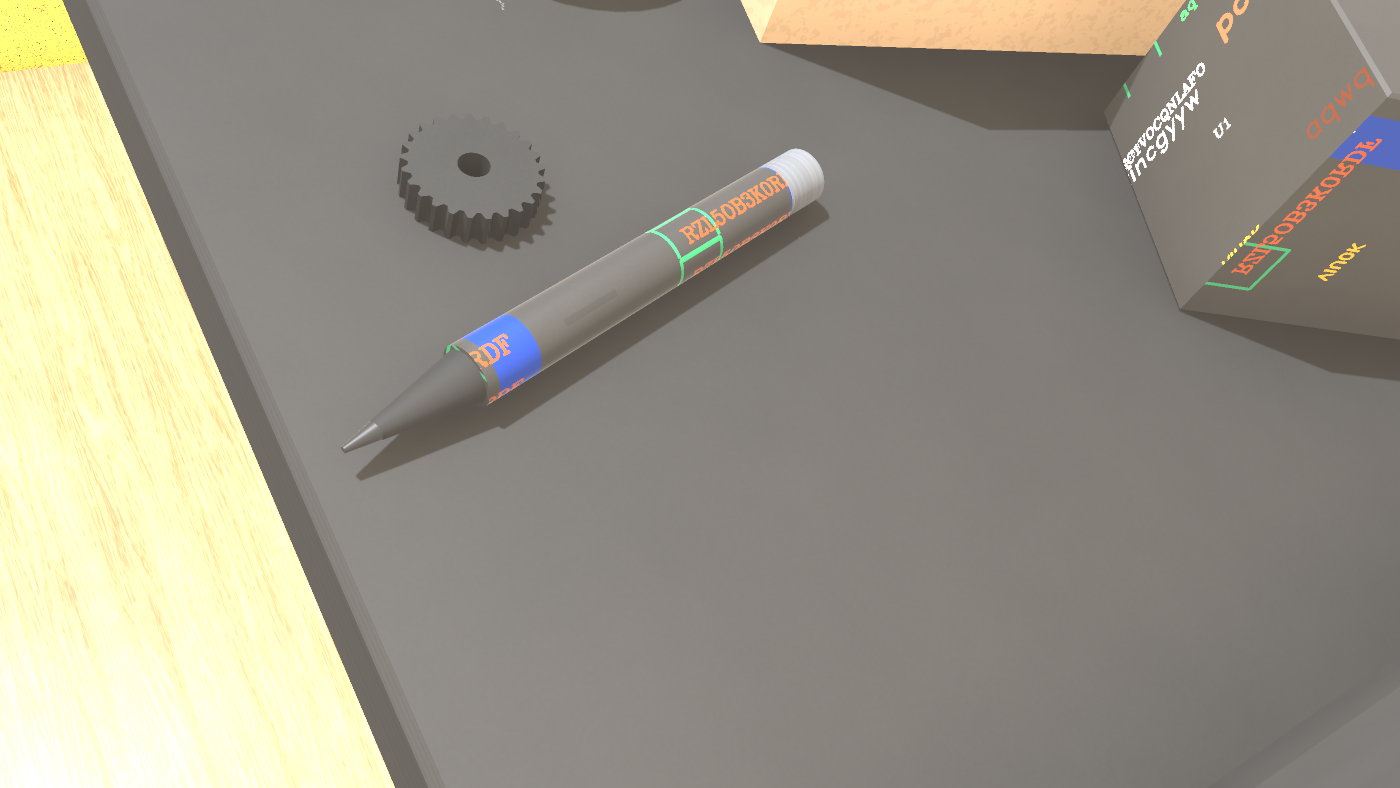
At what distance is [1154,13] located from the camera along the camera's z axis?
0.346 meters

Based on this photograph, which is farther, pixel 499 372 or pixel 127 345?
pixel 127 345

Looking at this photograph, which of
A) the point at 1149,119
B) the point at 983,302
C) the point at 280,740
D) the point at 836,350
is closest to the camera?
the point at 836,350

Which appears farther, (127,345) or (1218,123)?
(127,345)

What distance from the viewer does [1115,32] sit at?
0.348 m

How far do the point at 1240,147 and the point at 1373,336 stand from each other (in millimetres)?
75

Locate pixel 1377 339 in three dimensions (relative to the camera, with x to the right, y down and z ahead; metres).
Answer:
(0.181, -0.015, 0.313)

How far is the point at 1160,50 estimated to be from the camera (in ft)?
1.029

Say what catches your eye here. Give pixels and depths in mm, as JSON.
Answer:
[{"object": "gear", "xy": [470, 178], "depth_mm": 243}]

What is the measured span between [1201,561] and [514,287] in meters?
0.157

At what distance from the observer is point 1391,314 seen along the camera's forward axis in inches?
11.99

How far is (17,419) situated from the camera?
90.6 cm

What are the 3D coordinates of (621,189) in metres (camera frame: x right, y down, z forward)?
(-0.018, -0.046, 0.265)

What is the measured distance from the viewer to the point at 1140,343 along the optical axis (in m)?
0.285

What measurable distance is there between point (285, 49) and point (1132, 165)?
21.9 centimetres

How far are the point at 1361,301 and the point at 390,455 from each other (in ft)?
0.799

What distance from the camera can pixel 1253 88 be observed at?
0.912 ft

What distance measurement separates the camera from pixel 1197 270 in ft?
0.954
